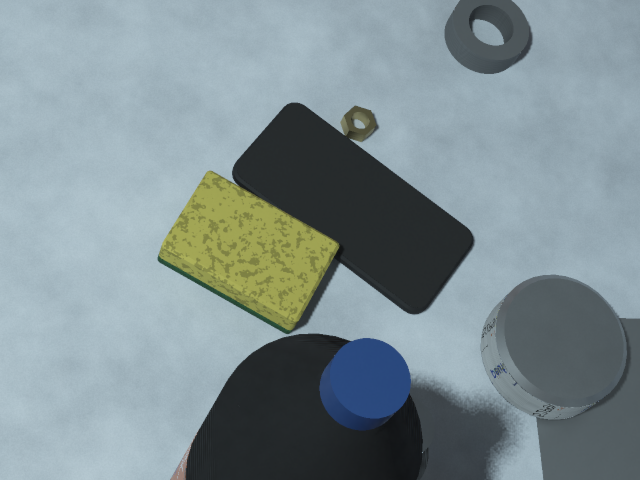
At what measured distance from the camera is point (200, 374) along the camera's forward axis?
2.632 feet

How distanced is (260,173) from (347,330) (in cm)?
11.2

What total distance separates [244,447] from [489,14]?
495mm

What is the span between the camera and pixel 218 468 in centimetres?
54.6

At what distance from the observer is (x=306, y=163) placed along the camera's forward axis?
0.864 metres

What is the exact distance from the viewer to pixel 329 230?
85.0cm

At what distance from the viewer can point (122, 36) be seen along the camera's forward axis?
87.9cm

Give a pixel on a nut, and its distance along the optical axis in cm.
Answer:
(360, 116), 89.1 cm

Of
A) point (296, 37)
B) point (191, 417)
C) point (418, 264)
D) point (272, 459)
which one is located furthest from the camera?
point (296, 37)

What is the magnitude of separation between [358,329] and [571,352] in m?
0.129

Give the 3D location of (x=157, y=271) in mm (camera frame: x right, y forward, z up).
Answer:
(-97, 821, -19)

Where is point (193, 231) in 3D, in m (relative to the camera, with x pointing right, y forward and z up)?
(-0.075, 0.809, 0.005)

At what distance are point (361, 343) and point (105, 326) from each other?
337 mm

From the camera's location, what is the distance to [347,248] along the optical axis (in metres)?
0.848

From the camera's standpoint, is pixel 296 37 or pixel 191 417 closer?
pixel 191 417

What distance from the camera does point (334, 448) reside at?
509 millimetres

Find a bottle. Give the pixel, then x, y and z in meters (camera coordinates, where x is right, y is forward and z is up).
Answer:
[311,416], at (-0.003, 0.508, -0.065)

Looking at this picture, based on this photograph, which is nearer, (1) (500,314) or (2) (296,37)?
(1) (500,314)

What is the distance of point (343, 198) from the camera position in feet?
2.824
